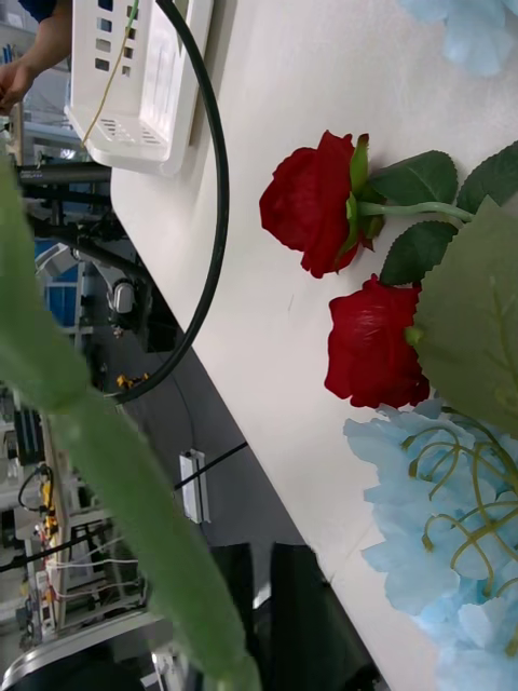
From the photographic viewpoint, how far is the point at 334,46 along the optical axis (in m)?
0.32

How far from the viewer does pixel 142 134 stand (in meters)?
0.61

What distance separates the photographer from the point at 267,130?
40.8 centimetres

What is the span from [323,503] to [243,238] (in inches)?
11.04

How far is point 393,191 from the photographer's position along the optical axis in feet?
0.82

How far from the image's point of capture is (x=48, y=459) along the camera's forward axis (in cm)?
283.6

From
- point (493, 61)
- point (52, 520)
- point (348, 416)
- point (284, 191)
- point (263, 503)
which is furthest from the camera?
point (52, 520)

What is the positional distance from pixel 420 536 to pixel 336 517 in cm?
17.4

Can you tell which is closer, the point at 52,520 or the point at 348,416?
the point at 348,416

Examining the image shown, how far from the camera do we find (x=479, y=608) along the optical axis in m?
0.18

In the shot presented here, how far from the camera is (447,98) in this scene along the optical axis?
9.73 inches

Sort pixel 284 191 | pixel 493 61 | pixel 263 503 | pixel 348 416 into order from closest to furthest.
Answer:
pixel 493 61
pixel 284 191
pixel 348 416
pixel 263 503

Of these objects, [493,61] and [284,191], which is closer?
[493,61]

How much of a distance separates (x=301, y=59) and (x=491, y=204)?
253 mm

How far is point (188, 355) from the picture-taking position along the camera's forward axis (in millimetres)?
2525

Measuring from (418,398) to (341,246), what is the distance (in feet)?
0.34

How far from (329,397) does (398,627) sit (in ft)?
0.58

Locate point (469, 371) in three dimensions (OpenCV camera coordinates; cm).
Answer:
(10.5, 1.2, 20.4)

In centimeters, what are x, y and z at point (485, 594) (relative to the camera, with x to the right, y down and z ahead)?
(10.0, 10.6, 18.0)

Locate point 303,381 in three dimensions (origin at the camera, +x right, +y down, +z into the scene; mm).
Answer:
(46, 31, 385)

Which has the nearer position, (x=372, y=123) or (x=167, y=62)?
(x=372, y=123)

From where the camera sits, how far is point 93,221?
1197mm

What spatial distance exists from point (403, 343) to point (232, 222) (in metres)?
0.31
